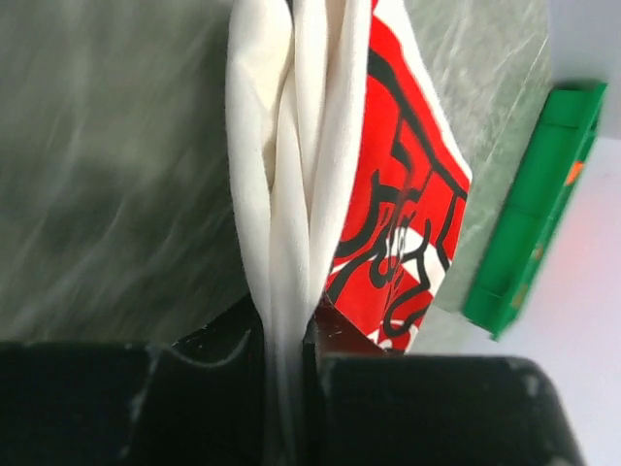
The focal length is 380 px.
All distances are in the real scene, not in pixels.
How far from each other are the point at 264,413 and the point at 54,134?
0.092 m

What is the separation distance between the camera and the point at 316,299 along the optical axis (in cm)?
9.9

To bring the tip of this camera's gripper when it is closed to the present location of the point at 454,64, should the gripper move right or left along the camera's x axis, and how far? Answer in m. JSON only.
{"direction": "right", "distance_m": 0.108}

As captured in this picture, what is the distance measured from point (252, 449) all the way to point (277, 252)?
0.045m

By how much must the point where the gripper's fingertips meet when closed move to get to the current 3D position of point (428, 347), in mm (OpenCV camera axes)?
(154, 121, 320)

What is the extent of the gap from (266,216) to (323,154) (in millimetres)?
24

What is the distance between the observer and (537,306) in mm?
711

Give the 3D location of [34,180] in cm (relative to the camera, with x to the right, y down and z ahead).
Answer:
(-7.2, -1.5, 9.9)

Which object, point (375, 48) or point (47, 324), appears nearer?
point (47, 324)

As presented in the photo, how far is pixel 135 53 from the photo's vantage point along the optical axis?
10.7 cm

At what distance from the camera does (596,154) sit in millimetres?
677

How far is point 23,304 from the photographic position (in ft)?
0.348

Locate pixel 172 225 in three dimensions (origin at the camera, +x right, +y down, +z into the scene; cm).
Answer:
(-4.9, -0.3, 13.5)

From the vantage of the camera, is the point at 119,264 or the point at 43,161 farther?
the point at 119,264

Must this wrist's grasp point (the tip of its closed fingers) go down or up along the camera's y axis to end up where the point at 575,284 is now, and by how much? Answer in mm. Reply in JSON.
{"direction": "down", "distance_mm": 72}

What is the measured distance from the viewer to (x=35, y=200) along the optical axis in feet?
0.329

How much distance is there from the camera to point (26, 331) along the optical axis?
10.9cm

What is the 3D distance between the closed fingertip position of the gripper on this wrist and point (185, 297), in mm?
44

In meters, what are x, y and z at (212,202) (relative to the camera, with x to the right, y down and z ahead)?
(-0.037, -0.013, 0.145)

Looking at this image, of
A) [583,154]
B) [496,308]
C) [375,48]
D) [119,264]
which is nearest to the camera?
[119,264]

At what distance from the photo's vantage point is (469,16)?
0.845 feet

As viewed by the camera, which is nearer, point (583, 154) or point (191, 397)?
point (191, 397)

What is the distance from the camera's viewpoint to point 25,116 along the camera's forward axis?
93 mm

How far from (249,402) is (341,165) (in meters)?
0.064

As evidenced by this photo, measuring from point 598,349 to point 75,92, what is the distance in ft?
2.715

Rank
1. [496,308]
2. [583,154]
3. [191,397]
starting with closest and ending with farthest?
[191,397] < [496,308] < [583,154]

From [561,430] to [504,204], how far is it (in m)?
0.566
